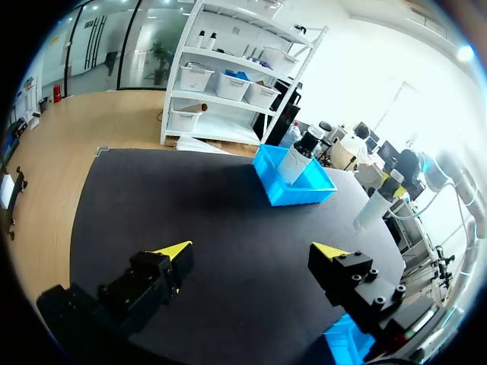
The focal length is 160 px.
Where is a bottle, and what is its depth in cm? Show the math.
Pixel: (298, 157)
Edge pixels: (291, 146), (310, 161)
Size in pixels = √((310 - 291)² + (161 - 146)²) = 24 px
True size ≈ 5.8 cm
Depth = focal length · true size / size in pixels = 160 · 5.8 / 24 = 38.7 cm
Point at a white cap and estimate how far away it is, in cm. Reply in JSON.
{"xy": [313, 129], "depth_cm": 34.3}
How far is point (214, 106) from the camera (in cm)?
171.0
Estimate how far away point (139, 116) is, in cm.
159.3
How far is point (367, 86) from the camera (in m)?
1.822
